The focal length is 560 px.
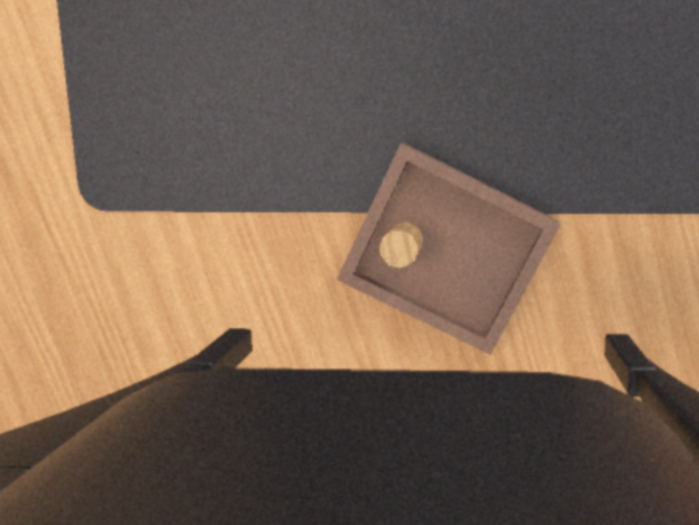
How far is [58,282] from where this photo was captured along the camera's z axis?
354mm

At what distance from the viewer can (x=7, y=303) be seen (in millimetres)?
364

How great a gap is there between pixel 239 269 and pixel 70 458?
0.861 ft

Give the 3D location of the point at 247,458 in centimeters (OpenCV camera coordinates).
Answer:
(-0.9, 1.9, 6.2)

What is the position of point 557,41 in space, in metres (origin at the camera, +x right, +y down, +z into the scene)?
(0.104, -0.110, 0.259)

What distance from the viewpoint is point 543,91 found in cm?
26.6

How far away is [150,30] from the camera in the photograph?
308 mm

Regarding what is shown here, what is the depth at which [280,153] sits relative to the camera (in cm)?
30.6

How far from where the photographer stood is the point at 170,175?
0.323m

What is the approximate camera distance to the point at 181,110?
31.4 cm

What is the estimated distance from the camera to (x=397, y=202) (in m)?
0.294
